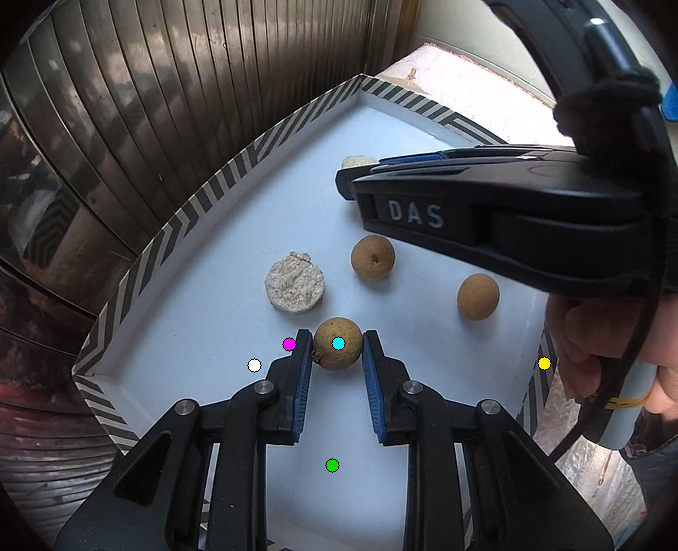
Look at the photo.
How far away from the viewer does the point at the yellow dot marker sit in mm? 111 mm
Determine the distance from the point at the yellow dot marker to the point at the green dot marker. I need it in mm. 134 mm
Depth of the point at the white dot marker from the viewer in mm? 129 mm
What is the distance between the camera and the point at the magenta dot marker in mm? 135 mm
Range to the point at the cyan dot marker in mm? 112 mm
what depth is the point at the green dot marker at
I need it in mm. 111 mm
